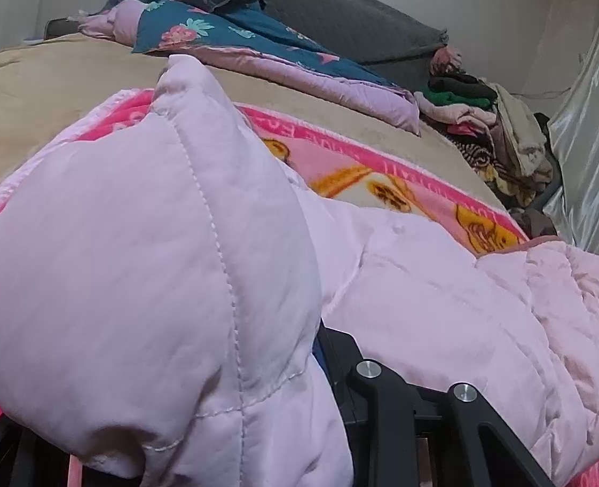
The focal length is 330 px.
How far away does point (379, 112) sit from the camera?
3.923 feet

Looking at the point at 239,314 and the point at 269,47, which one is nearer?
the point at 239,314

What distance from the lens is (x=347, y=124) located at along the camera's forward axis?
3.110 ft

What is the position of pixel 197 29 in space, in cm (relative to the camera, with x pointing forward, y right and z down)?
(97.6, -34.9, -79.0)

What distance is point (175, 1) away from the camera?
1032 millimetres

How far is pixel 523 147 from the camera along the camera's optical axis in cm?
144.9

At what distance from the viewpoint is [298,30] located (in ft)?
5.245

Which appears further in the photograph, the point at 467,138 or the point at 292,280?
the point at 467,138

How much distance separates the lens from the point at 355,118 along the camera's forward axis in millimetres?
1064

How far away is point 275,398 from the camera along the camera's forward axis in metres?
0.062

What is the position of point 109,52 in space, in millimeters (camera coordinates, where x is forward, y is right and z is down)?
(858, -640, -671)

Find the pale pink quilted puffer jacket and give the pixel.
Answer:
(435, 295)

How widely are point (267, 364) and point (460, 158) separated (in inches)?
56.18

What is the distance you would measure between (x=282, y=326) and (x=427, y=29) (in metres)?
2.320

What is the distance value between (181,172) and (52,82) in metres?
0.790

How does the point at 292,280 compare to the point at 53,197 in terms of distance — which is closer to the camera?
the point at 53,197

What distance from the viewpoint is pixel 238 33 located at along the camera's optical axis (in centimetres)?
104.6

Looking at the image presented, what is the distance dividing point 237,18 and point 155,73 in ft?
1.990
